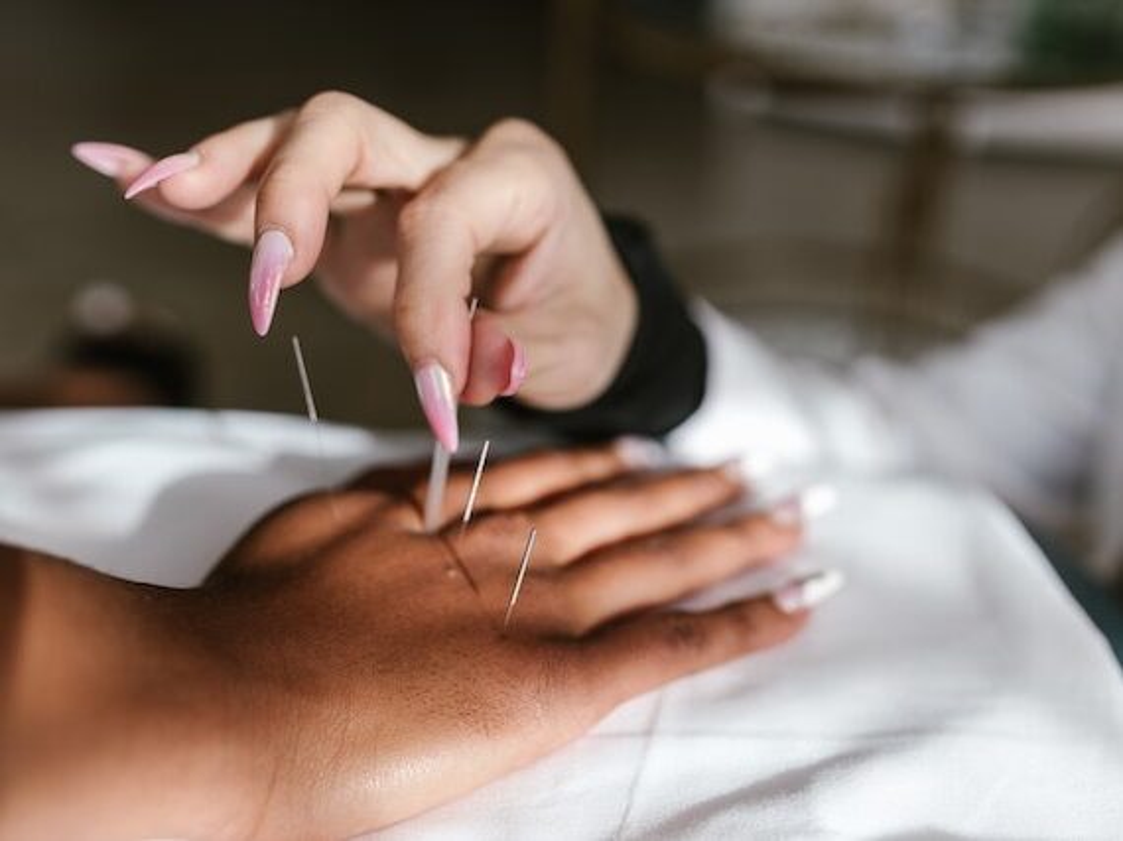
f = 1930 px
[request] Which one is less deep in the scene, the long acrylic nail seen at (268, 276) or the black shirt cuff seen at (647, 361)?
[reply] the long acrylic nail
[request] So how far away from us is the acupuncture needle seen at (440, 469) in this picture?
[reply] 48.6 cm
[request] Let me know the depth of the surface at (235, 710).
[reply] 41.5 cm
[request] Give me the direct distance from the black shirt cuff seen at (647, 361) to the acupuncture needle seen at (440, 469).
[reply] 12.5 cm
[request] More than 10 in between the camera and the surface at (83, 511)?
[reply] yes
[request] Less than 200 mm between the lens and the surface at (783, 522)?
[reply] no
